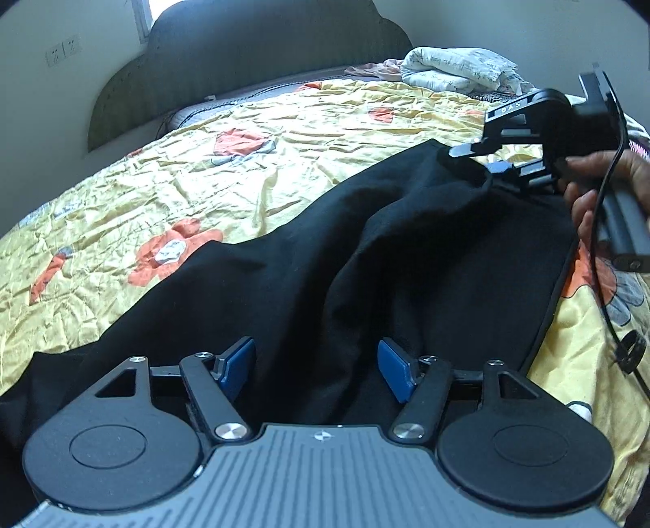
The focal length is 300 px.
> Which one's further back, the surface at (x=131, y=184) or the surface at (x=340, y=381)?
The surface at (x=131, y=184).
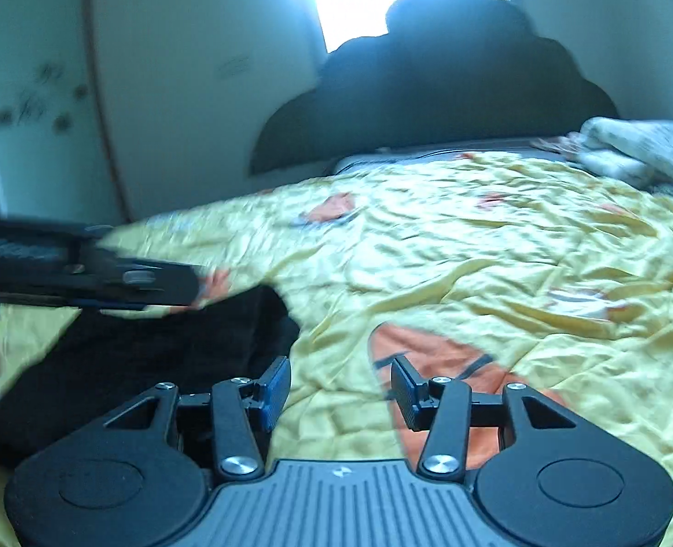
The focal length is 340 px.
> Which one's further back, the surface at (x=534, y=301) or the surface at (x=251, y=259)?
The surface at (x=251, y=259).
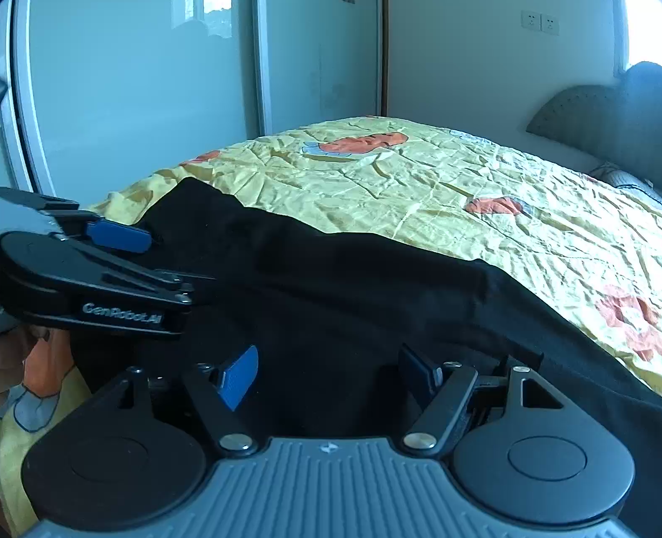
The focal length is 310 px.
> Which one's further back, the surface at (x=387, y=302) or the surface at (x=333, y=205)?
The surface at (x=333, y=205).
